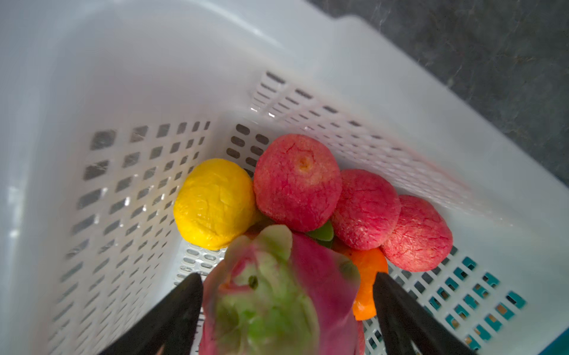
- Splitting the image with a vertical line between the orange @ (366, 277) and the yellow fruit @ (215, 203), is the yellow fruit @ (215, 203) in the right or left part?
- Left.
- If the arm drove the camera straight at either of the pink dragon fruit @ (277, 292) or the orange @ (366, 277) at the same speed, which would leave more time to stop before impact?
- The orange.
- In the camera view, does sliding the orange @ (366, 277) toward the yellow fruit @ (215, 203) mean moving it left or right?
- Left.
- If fog creeps into the image from the top edge, which of the yellow fruit @ (215, 203) or the orange @ (366, 277) is swallowed first?
- The yellow fruit.
- If the gripper traveled in a straight line from the camera to each object, which trip would be longer, the pink dragon fruit @ (277, 292) or the orange @ (366, 277)?
- The orange.
